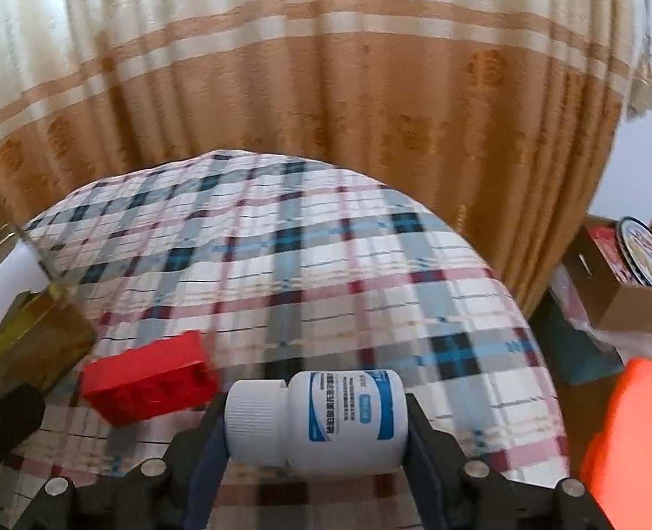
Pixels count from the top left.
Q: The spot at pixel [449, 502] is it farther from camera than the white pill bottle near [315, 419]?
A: No.
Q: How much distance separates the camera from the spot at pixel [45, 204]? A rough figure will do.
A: It's about 60 centimetres away.
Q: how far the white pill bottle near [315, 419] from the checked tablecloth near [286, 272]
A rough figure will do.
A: approx 13 centimetres
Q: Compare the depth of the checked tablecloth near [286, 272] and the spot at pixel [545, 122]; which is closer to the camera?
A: The checked tablecloth near [286, 272] is nearer.
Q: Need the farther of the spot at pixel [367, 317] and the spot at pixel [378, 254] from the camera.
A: I think the spot at pixel [378, 254].
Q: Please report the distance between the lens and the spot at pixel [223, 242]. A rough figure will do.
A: Its depth is about 24 centimetres.
